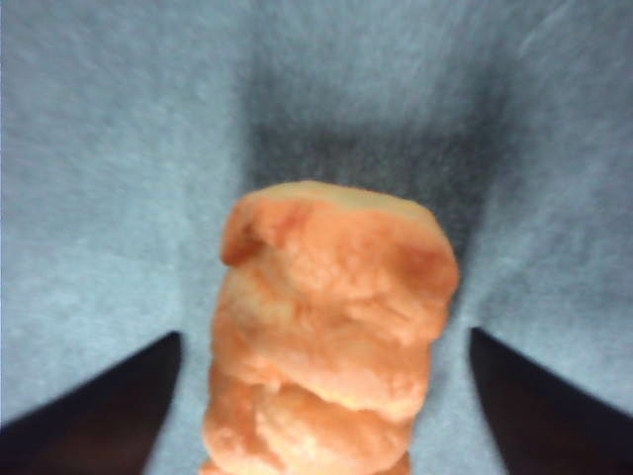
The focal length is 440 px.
1. Depth reading at the bread at pixel x=331, y=346?
a) 26 mm
b) 48 mm
c) 87 mm
d) 159 mm
c
2. Please report the distance between the lens and the spot at pixel x=204, y=401.
a) 233 mm
b) 159 mm
c) 109 mm
b
3. 300 mm: is the spot at pixel x=542, y=325 farther than that from the camera?
a) Yes
b) No
b
